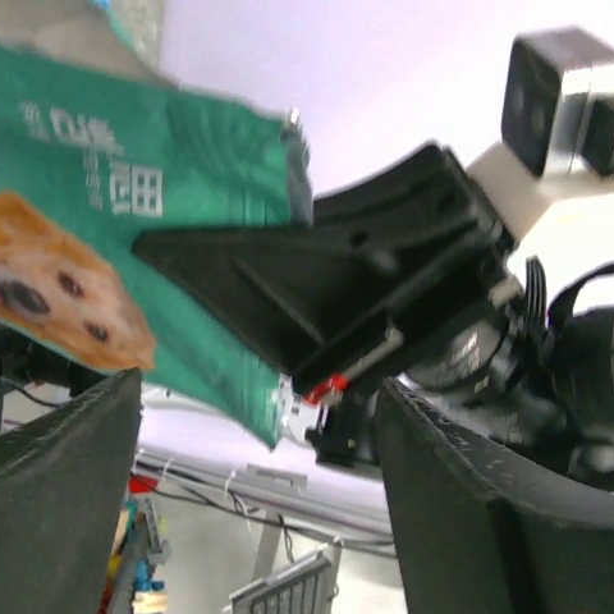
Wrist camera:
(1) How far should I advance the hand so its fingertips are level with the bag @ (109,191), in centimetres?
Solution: 7.1
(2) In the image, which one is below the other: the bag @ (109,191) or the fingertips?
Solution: the fingertips
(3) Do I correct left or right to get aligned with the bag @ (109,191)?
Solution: left
